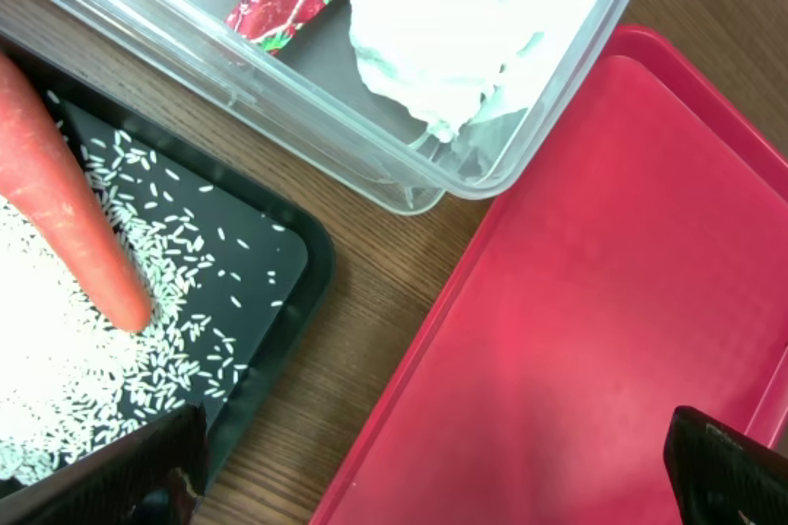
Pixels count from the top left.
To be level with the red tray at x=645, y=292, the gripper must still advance 8 inches.
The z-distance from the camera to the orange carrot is 7 inches.
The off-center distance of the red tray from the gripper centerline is 6 inches to the right.
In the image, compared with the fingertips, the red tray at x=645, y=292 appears higher.
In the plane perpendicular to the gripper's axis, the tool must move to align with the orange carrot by 6 inches to the left and 1 inch up.
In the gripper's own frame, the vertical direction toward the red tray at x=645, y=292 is down.
